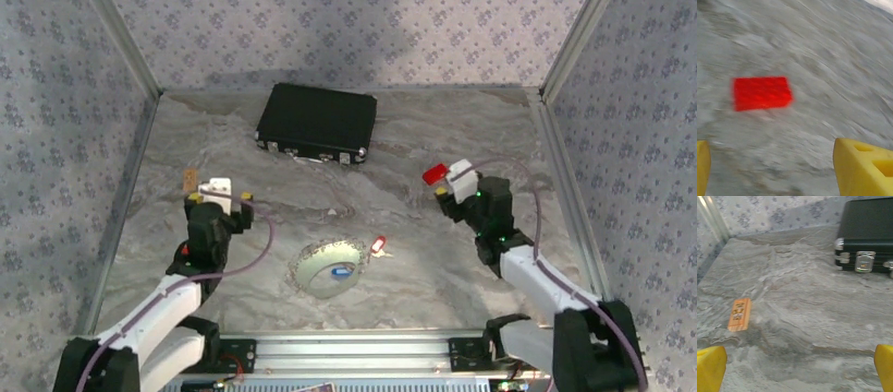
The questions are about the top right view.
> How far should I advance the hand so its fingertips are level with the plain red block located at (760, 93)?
12.8 centimeters or so.
